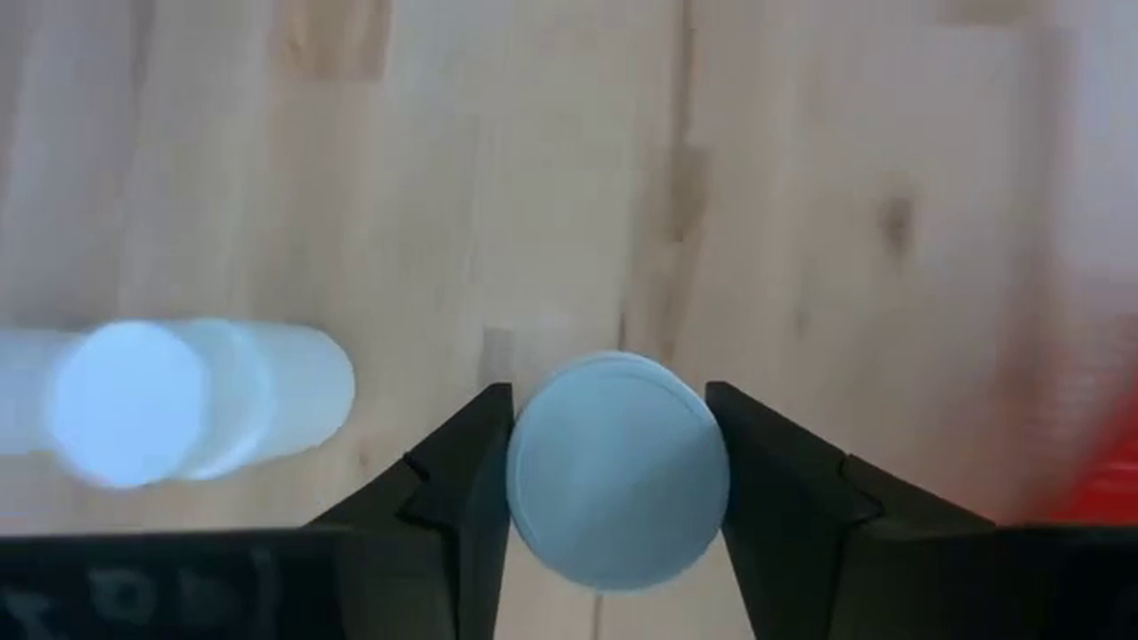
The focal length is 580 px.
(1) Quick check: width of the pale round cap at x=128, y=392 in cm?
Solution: 3.5
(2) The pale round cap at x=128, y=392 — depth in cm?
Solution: 12.2
